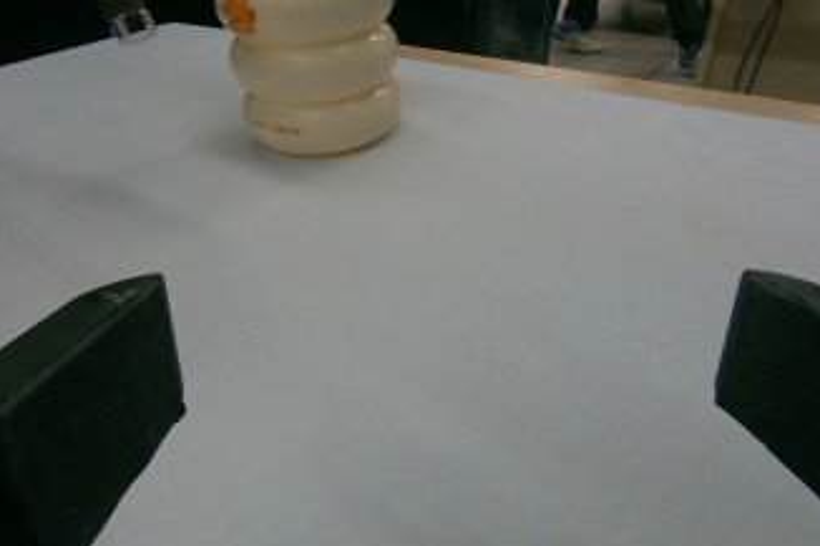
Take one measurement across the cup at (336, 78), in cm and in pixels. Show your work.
True size ≈ 9.0 cm
Endpoints: (237, 78), (391, 78)
Size in pixels = 391 - 237 = 154 px
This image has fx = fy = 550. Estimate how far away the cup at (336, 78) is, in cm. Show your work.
Depth = focal length · true size / size in pixels = 550 · 9.0 / 154 = 32.1 cm
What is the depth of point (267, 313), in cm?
22.6
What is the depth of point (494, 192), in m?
0.294
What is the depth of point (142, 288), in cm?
8.1
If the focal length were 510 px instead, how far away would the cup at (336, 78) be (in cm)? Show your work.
Depth = focal length · true size / size in pixels = 510 · 9.0 / 154 = 29.8 cm
